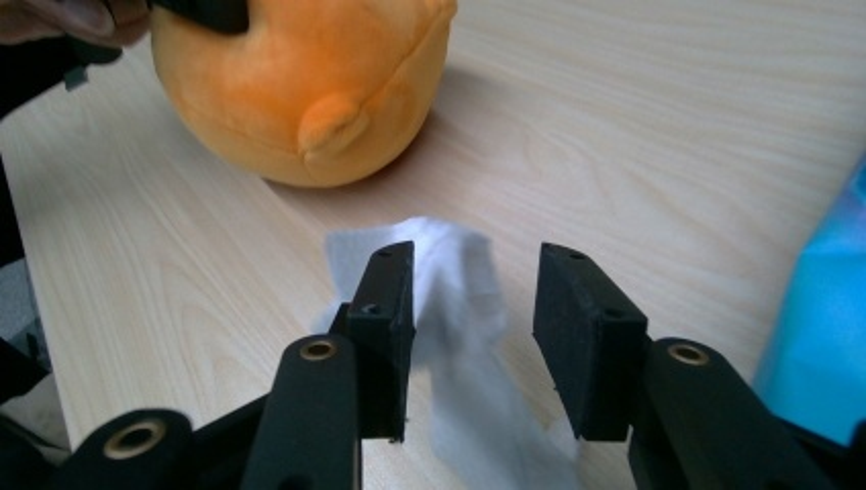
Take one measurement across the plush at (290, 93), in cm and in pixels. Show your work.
Physical size ~ 12.2 cm
Opposite edges: (168, 93), (434, 93)
Apparent size = 434 - 168 = 266 px
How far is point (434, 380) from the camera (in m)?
0.153
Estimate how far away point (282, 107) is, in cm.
18.6
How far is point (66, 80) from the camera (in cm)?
45.1
